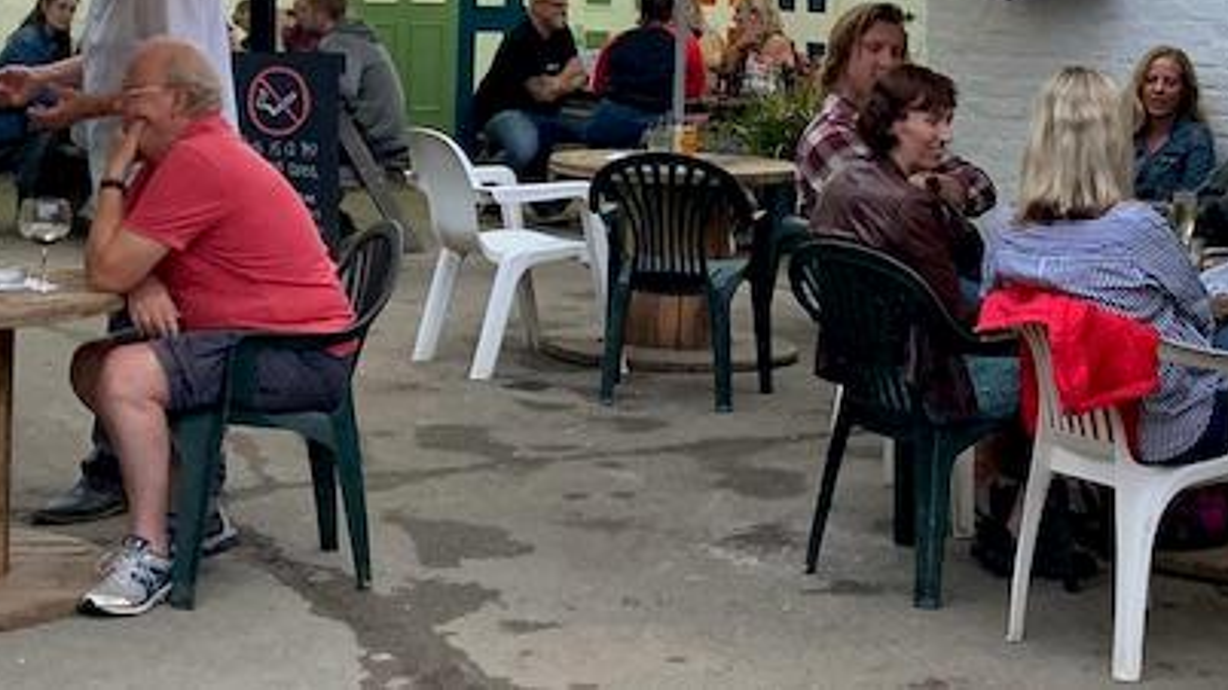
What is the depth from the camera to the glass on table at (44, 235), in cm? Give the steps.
Edges: (47, 198), (40, 291)
True size across the line of sight ≈ 20.5 cm
Size in pixels = √((47 - 40)² + (291 - 198)²) = 93 px
Focal length ≈ 2730 px
Depth = focal length · true size / size in pixels = 2730 · 20.5 / 93 = 601.8 cm
